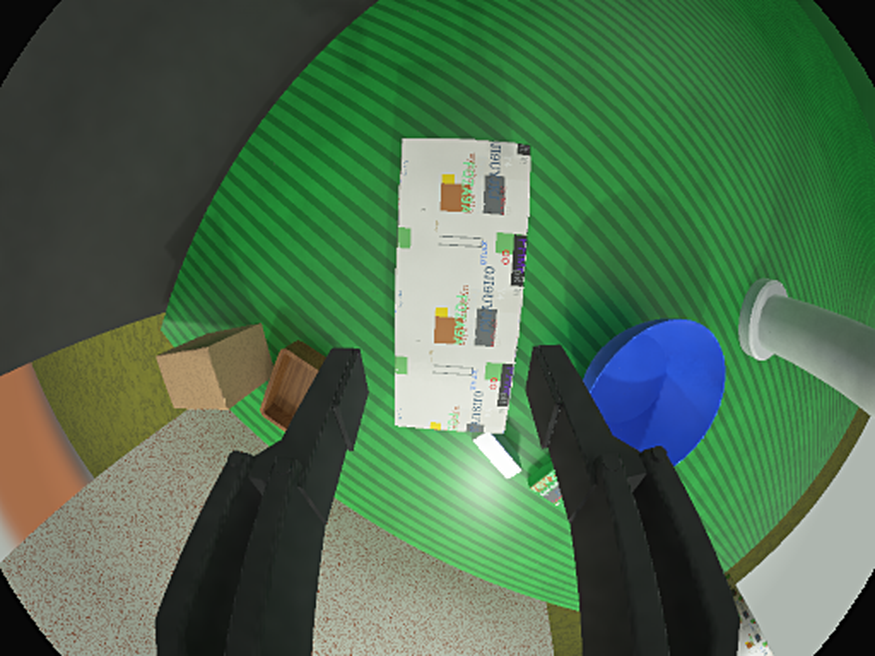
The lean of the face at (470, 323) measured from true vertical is 90 deg.
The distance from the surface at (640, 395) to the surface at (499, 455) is 14.0 cm.
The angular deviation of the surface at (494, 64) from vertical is 90 deg.
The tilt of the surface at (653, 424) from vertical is 30 deg.
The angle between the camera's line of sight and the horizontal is 75 deg.
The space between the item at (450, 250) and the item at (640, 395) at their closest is 5.0 cm.
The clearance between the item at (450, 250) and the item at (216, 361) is 13.1 cm.
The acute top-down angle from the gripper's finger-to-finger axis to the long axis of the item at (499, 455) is 54 deg.
